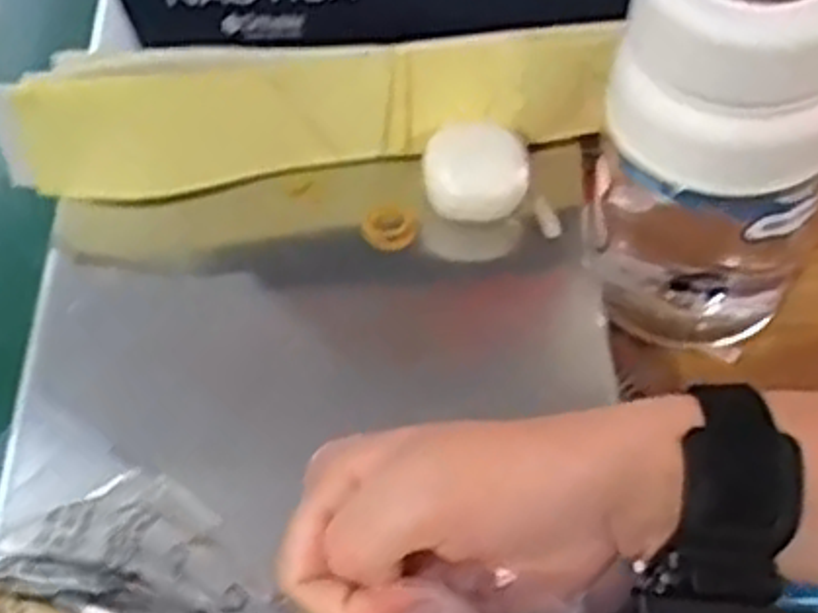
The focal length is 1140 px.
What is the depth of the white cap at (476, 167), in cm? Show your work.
Endpoints: (421, 173), (530, 173)
Real span ≈ 4.9 cm
Span in pixels = 530 - 421 = 109 px
Distance = focal length · real span / span in pixels = 1140 · 4.9 / 109 = 51.2 cm
